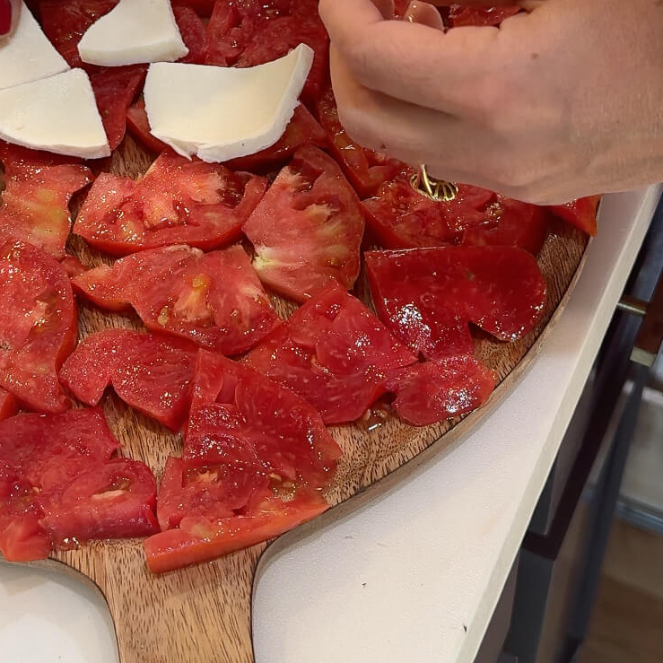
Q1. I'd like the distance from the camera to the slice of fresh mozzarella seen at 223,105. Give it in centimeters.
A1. 68.8 cm

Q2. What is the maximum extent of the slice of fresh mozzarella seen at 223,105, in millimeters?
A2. 63 mm

